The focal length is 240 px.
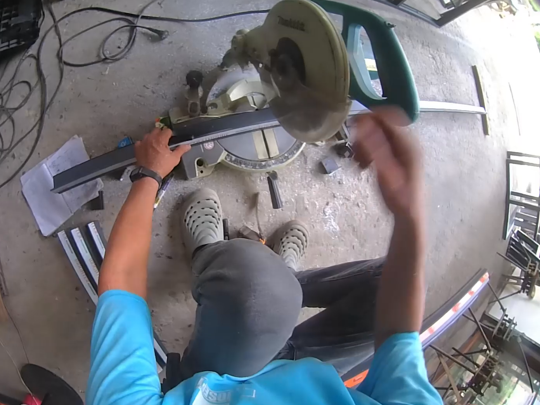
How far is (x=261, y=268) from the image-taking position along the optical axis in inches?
9.73

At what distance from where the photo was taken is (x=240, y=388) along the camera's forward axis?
230 millimetres

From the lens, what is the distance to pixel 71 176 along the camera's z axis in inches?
16.97

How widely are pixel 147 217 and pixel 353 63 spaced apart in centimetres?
45.3

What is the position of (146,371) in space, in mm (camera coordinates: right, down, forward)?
(-130, 185, 185)

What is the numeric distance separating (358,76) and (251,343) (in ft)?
1.33

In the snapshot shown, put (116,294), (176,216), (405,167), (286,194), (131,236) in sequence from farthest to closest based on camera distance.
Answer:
(286,194), (176,216), (131,236), (116,294), (405,167)

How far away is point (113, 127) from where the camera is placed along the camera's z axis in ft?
1.84

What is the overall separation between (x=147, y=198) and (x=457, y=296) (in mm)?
2225

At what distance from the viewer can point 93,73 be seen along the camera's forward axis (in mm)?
499

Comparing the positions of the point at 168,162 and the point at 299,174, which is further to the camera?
the point at 299,174

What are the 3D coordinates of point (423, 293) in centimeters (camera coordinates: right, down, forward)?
(23.5, 12.9, 28.6)

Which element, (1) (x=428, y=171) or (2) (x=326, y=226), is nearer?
(2) (x=326, y=226)

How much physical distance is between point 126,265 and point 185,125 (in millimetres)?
371

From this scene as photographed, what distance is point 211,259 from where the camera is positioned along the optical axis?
0.28 metres

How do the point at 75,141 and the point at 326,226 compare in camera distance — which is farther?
the point at 326,226

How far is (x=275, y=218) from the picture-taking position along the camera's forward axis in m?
0.76

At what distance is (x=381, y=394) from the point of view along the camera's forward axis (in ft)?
0.67

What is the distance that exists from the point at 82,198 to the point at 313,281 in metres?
0.70

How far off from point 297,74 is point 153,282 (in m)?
0.68

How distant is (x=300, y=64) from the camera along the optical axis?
329 mm

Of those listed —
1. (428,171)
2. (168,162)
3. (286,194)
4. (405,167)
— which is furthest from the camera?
(428,171)

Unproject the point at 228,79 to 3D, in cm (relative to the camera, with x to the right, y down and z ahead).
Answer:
(-10.2, -33.6, 58.0)
